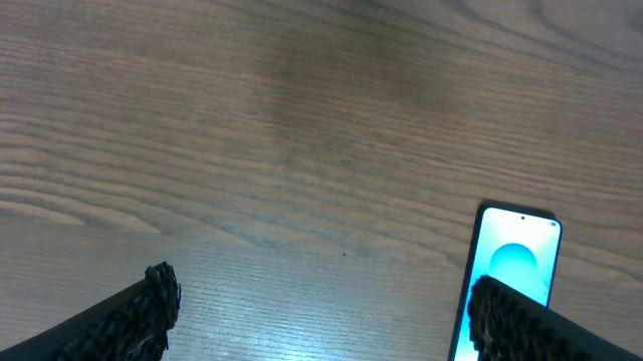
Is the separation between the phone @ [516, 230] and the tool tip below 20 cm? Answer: Nope
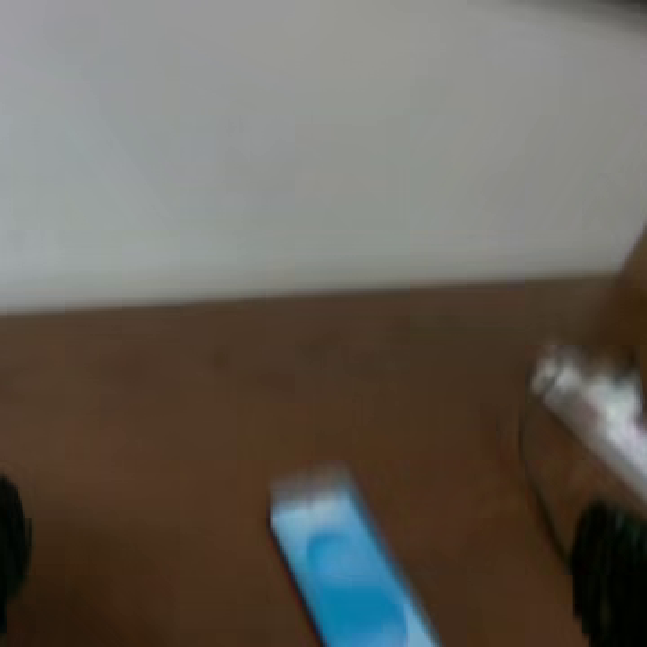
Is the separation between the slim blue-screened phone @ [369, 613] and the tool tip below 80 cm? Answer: Yep
